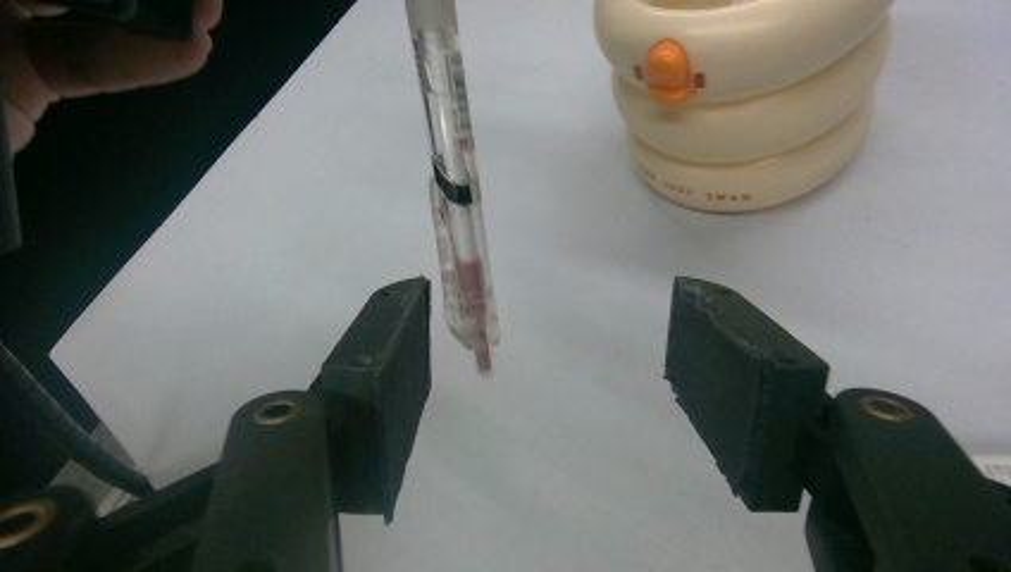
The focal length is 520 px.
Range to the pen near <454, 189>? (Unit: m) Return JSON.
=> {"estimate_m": 0.133}
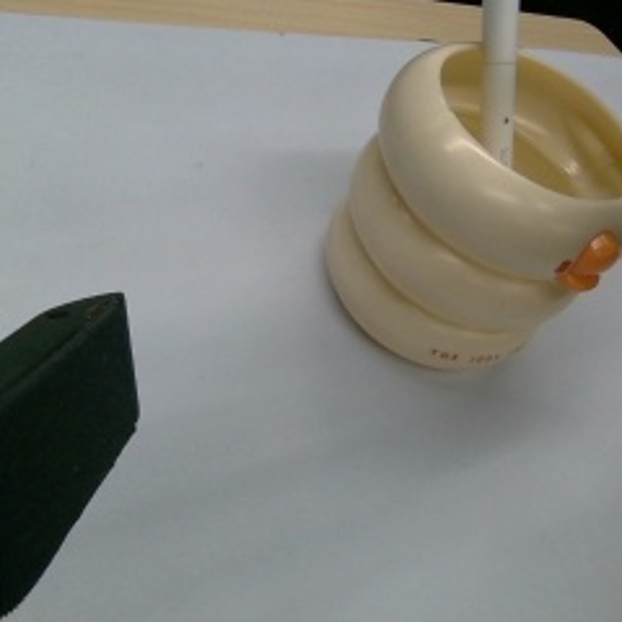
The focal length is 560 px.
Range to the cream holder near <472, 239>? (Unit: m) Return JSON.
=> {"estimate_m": 0.176}
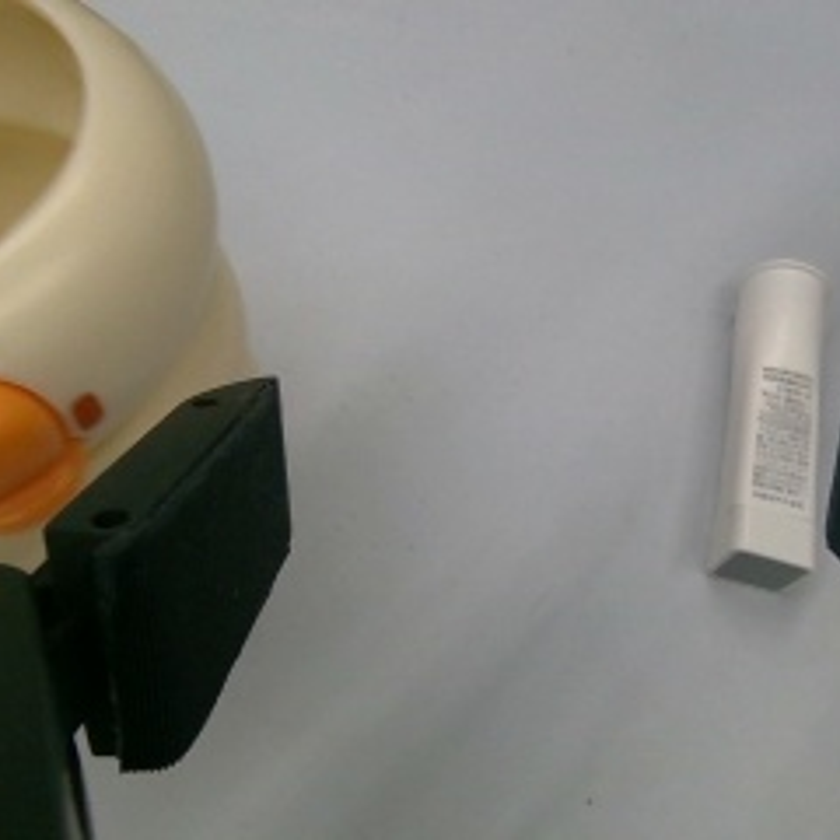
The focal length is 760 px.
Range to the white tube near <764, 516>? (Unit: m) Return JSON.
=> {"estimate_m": 0.174}
